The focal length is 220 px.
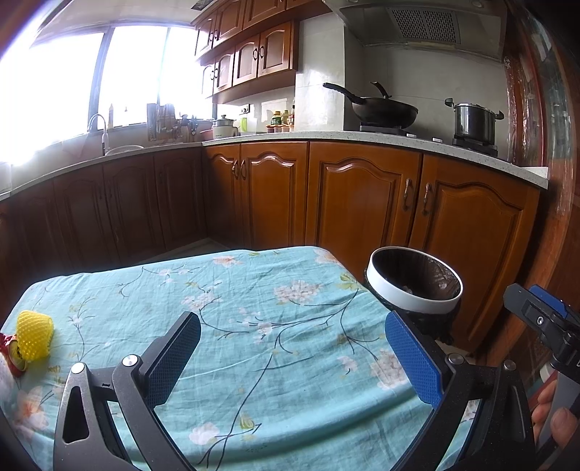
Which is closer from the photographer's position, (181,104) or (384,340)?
(384,340)

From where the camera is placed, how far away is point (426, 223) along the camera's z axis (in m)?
0.674

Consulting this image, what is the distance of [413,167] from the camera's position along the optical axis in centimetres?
64.6

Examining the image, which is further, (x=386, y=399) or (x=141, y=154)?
(x=141, y=154)

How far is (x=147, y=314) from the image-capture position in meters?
0.296

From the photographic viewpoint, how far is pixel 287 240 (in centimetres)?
109.9

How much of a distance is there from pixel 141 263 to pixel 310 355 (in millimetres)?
1400

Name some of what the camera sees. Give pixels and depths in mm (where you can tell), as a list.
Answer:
- bin (413, 300): 313 mm
- table (275, 347): 261 mm
- red wrapper (11, 356)
- yellow foam net (34, 338)

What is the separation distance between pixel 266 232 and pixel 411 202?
2.382 ft

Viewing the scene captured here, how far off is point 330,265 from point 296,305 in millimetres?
143

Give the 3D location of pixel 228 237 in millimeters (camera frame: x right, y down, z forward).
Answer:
(-406, -53, 1408)

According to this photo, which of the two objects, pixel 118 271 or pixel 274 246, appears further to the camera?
pixel 274 246

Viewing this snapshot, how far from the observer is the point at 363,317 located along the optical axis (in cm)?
30.8

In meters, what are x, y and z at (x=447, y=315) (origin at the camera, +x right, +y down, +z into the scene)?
(0.257, 0.115, 0.309)

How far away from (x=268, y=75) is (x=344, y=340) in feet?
5.110

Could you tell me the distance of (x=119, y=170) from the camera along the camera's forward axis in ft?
3.227

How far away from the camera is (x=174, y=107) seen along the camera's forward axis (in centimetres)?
136.6

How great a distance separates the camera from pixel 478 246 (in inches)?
23.42
